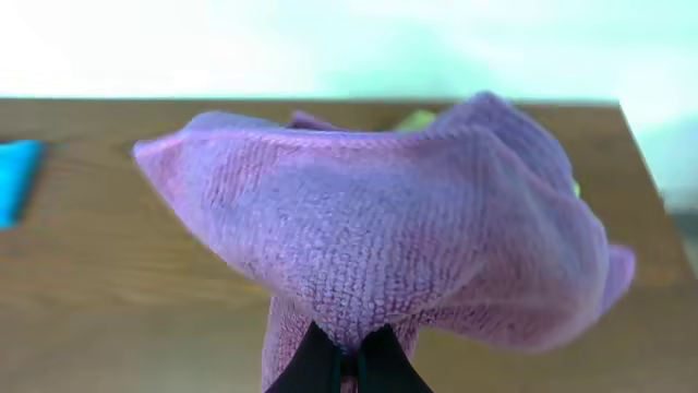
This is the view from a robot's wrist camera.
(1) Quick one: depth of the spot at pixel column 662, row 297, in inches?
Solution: I'd estimate 20.2 inches.
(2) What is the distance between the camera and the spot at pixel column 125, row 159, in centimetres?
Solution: I'd estimate 58.8 centimetres.
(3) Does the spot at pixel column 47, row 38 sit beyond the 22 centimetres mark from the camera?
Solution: yes
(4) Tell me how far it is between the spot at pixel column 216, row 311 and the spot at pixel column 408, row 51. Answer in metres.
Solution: Straight line: 0.494 metres.
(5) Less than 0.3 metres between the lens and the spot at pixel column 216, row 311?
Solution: no
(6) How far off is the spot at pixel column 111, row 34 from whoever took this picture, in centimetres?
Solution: I'd estimate 53.9 centimetres.
